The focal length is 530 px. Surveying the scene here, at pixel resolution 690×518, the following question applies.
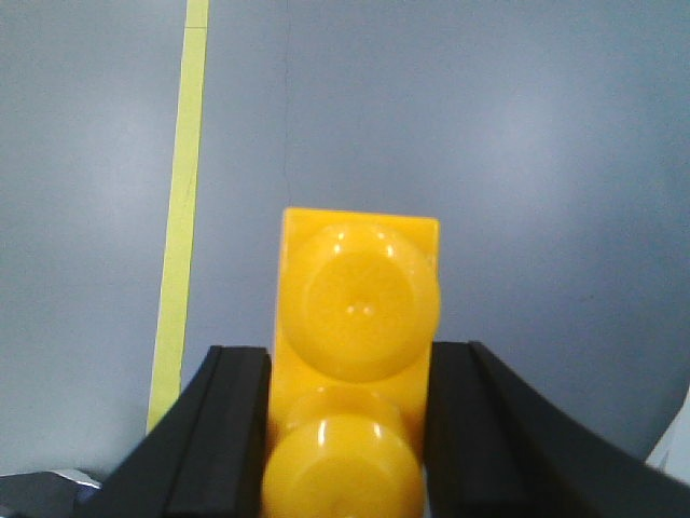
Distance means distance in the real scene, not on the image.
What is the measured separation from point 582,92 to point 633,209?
0.33 meters

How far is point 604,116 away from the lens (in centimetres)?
134.4

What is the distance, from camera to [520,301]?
1.15 metres

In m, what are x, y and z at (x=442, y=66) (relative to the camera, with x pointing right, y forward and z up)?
(0.251, 1.358, 0.445)

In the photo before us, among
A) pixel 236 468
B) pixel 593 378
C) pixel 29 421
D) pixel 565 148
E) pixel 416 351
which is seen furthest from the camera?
pixel 565 148

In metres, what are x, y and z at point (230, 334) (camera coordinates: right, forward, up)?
(-0.228, 1.077, -0.185)

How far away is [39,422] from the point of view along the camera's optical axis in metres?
0.99

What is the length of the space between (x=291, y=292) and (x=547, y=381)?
1.11m

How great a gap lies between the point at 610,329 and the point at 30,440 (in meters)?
1.16

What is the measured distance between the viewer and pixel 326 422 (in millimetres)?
99

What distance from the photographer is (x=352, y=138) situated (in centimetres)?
125.6

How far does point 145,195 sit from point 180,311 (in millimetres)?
277

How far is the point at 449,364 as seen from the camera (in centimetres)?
11.1

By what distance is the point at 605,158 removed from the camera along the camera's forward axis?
1.30 m

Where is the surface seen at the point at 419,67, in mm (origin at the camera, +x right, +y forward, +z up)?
(192, 1350, 440)

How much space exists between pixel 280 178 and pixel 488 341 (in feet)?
1.88

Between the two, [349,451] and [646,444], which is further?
[646,444]

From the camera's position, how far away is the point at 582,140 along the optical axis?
1311mm

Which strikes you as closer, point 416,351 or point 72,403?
point 416,351

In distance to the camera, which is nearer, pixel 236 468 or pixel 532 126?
pixel 236 468

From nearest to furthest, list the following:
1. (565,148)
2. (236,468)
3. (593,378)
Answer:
(236,468) < (593,378) < (565,148)

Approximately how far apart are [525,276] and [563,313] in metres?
0.11

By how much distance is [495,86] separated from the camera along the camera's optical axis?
1349mm
